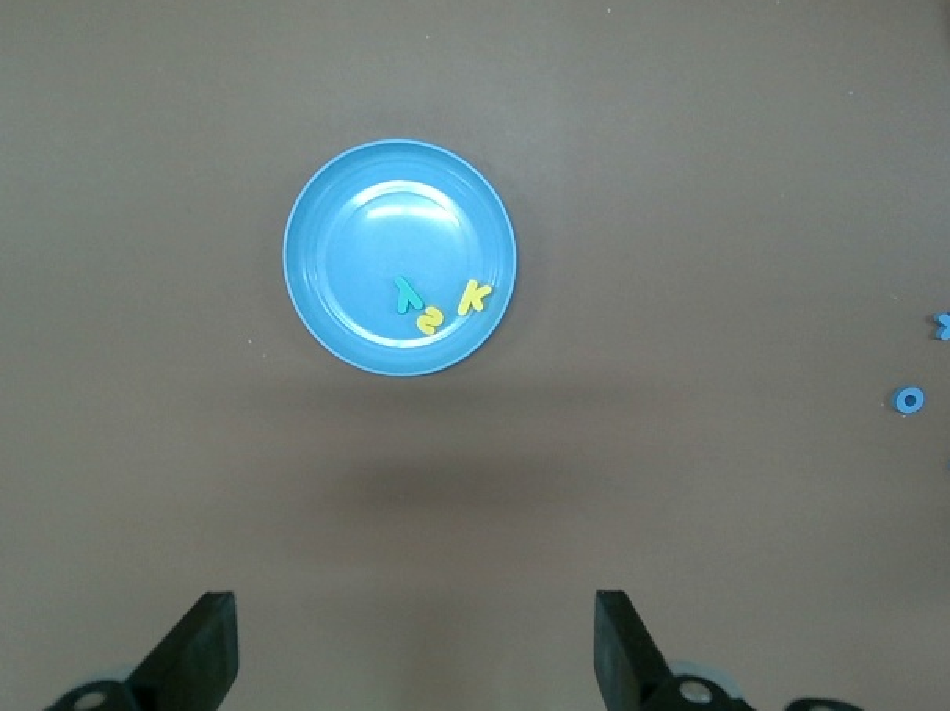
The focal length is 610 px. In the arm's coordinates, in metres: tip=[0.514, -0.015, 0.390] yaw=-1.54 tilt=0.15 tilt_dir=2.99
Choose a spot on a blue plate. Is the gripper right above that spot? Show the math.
Blue plate: at (400, 259)
Where the gripper would land: (456, 343)
Offset right in the image ≈ -0.048 m
Offset up in the image ≈ 0.074 m
Image right, in the arm's axes = (cos(yaw), sin(yaw)) = (cos(-1.54), sin(-1.54)) = (0.031, -1.000)
Image up, in the arm's axes = (-sin(yaw), cos(yaw)) = (1.000, 0.031)
Move = offset right × image right + offset up × image up = -0.048 × (0.031, -1.000) + 0.074 × (1.000, 0.031) = (0.073, 0.050) m
Goal = tip + move = (0.514, -0.015) + (0.073, 0.050) = (0.587, 0.035) m
Length of the move = √(0.073² + 0.050²) = 0.088 m
Lined up (within 0.02 m)? 0.088 ≥ 0.02, so no
